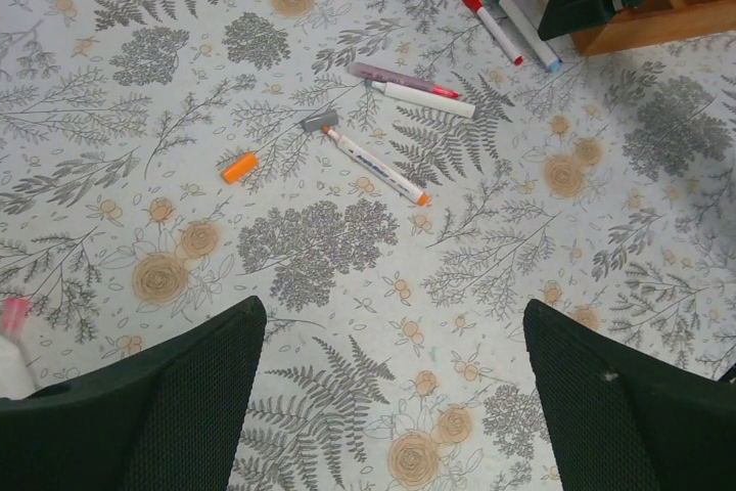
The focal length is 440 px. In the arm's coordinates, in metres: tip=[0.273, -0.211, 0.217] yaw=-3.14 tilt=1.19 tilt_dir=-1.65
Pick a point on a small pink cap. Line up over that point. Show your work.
Small pink cap: pixel (13, 314)
Where the gripper would land: (349, 353)
Error right in the image ≈ -0.234 m
Error up in the image ≈ 0.020 m
Image right, in the arm's axes = (cos(yaw), sin(yaw)) = (cos(-3.14), sin(-3.14)) = (-1.000, -0.002)
Image up, in the arm's axes = (-sin(yaw), cos(yaw)) = (0.002, -1.000)
Move = error right × image right + error up × image up = -0.234 × (-1.000, -0.002) + 0.020 × (0.002, -1.000) = (0.234, -0.020) m
Goal = tip + move = (0.273, -0.211) + (0.234, -0.020) = (0.507, -0.231) m
Length of the move = √(0.234² + (-0.020)²) = 0.235 m
Lined up before moving (within 0.02 m)? 0.235 ≥ 0.02, so no
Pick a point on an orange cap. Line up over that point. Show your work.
Orange cap: pixel (245, 163)
Where the gripper would land: (349, 353)
Error right in the image ≈ -0.093 m
Error up in the image ≈ 0.150 m
Image right, in the arm's axes = (cos(yaw), sin(yaw)) = (cos(-3.14), sin(-3.14)) = (-1.000, -0.002)
Image up, in the arm's axes = (-sin(yaw), cos(yaw)) = (0.002, -1.000)
Move = error right × image right + error up × image up = -0.093 × (-1.000, -0.002) + 0.150 × (0.002, -1.000) = (0.093, -0.150) m
Goal = tip + move = (0.273, -0.211) + (0.093, -0.150) = (0.366, -0.361) m
Length of the move = √(0.093² + (-0.150)²) = 0.176 m
Lined up before moving (within 0.02 m)? 0.176 ≥ 0.02, so no
